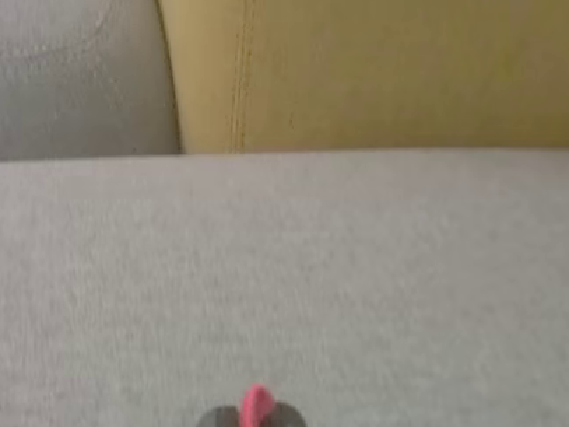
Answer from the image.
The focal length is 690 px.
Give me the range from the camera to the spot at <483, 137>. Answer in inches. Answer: 16.6 inches.
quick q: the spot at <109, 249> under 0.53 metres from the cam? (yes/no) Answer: Yes.
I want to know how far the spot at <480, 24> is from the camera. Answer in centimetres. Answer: 37.4 centimetres.
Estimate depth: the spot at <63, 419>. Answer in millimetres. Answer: 172 millimetres.
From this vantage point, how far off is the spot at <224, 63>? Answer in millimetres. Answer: 396 millimetres.
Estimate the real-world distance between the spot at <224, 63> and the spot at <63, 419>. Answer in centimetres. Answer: 26.1 centimetres.
